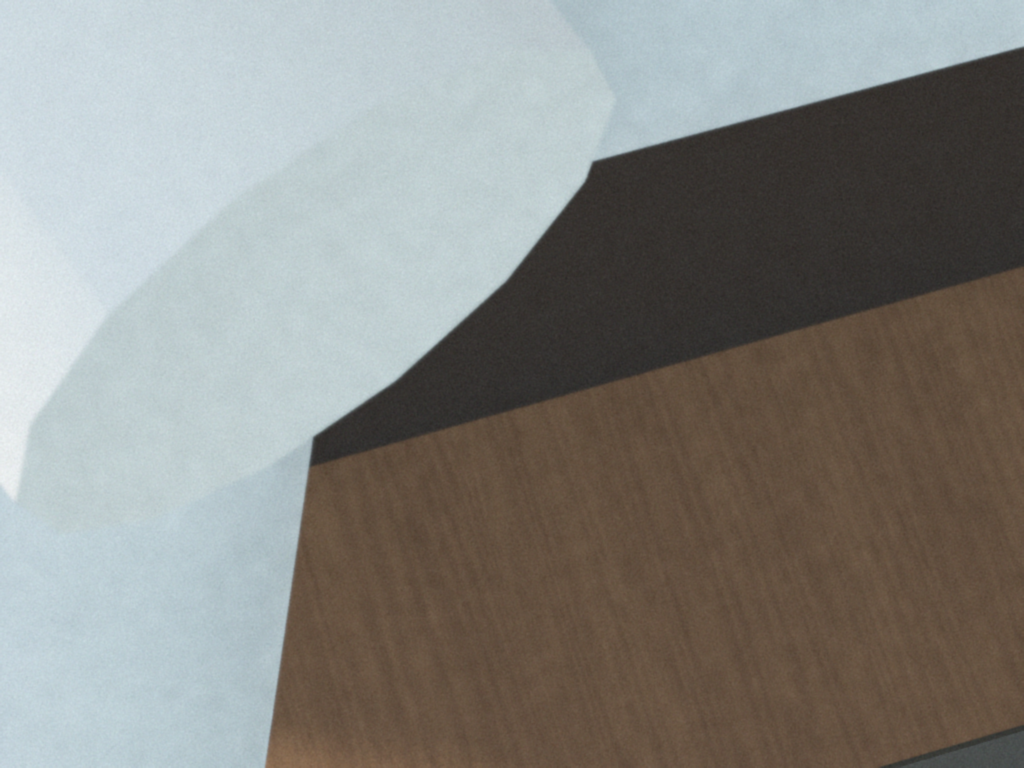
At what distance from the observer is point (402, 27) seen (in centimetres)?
42.8

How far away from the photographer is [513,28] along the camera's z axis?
43.7 cm

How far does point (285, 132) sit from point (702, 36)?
0.316 ft

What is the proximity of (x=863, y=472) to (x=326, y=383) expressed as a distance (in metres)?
1.314

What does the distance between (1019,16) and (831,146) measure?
107.0cm

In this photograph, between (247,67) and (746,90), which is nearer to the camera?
(247,67)

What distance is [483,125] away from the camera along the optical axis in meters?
0.444

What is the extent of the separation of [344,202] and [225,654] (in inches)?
6.10

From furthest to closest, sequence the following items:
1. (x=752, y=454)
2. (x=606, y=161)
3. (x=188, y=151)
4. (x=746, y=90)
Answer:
(x=752, y=454), (x=606, y=161), (x=746, y=90), (x=188, y=151)

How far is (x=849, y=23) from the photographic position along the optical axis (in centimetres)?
52.9

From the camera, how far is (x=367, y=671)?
5.734ft

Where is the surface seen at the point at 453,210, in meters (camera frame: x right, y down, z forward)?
(-0.006, -0.018, 0.459)

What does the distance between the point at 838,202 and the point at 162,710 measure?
112.2 centimetres

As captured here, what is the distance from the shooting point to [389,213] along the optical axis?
44.7 cm

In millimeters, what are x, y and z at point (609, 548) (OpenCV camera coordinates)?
(40, 67, 1768)

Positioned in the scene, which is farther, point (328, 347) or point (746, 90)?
point (746, 90)

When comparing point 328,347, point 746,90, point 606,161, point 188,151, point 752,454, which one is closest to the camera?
point 188,151

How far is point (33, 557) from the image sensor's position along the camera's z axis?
53.1cm

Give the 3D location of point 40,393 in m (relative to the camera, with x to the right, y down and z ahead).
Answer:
(-0.047, 0.001, 0.430)

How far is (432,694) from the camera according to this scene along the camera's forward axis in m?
1.744

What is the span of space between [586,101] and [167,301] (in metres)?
0.055

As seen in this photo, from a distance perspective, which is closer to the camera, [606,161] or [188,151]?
[188,151]

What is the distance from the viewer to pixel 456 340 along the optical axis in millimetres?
1698
